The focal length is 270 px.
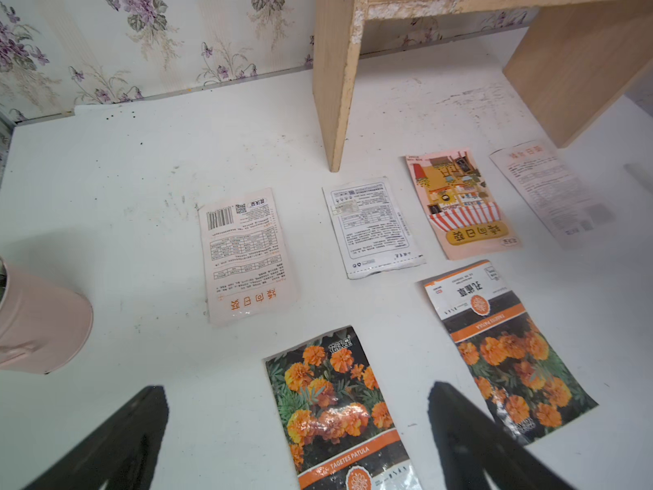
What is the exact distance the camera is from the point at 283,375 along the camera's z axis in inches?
12.13

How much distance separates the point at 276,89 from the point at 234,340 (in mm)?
437

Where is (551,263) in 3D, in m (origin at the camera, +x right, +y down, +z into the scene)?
(0.298, 0.023, 0.402)

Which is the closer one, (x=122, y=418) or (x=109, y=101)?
(x=122, y=418)

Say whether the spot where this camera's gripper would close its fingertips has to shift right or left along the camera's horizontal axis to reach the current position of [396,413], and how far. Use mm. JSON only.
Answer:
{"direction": "right", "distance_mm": 84}

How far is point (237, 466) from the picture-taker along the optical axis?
27.0cm

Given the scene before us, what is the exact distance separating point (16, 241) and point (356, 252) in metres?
0.48

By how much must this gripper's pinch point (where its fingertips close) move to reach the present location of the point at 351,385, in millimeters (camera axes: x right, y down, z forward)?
(36, 96, 216)

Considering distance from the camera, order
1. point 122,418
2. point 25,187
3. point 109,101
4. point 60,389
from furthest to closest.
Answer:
point 109,101 > point 25,187 > point 60,389 > point 122,418

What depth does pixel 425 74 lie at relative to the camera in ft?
1.87

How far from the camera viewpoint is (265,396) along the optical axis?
29.9cm

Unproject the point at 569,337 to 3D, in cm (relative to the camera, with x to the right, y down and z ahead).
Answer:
(28.6, 10.3, 36.1)

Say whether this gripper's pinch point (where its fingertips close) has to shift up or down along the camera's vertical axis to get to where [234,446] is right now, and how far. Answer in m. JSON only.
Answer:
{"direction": "down", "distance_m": 0.145}

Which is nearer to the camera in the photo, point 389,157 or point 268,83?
point 389,157

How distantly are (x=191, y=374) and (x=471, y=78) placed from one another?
68.1 cm

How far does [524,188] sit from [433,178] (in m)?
0.14

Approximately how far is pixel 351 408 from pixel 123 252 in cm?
34.7

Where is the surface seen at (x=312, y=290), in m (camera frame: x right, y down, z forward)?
(-0.020, 0.055, 0.356)

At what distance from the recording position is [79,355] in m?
0.29

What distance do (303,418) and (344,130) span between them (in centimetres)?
33.2

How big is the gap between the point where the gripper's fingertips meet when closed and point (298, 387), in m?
0.23

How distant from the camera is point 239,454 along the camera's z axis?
27.4 centimetres

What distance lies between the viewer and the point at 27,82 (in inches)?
16.05

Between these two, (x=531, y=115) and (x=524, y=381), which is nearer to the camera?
(x=524, y=381)

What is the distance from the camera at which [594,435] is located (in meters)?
0.32

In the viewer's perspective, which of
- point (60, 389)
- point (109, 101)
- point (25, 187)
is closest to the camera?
point (60, 389)

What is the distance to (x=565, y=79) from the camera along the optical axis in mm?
478
